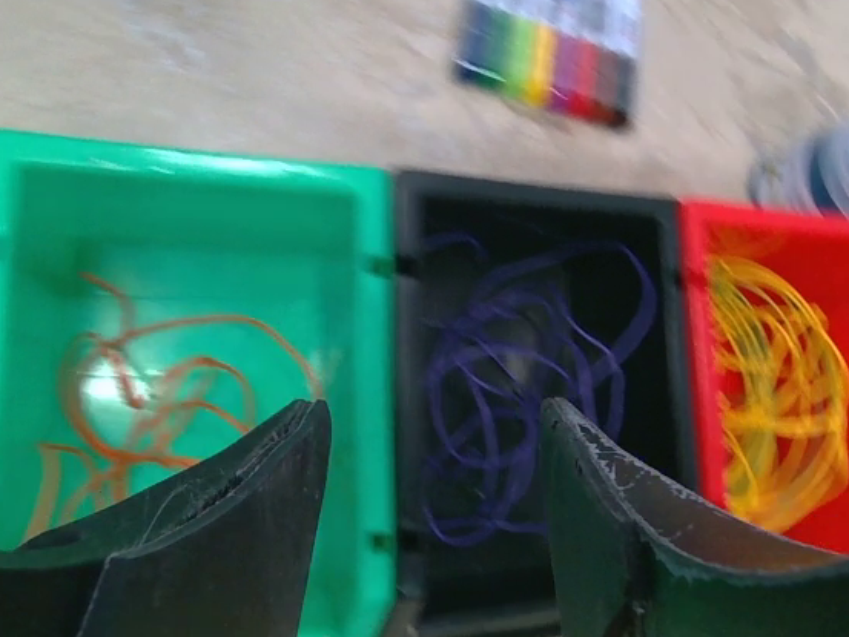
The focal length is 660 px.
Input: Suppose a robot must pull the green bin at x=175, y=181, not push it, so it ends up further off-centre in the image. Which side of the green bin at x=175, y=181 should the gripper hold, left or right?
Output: left
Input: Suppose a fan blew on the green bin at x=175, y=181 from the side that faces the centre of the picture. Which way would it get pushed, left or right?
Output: left
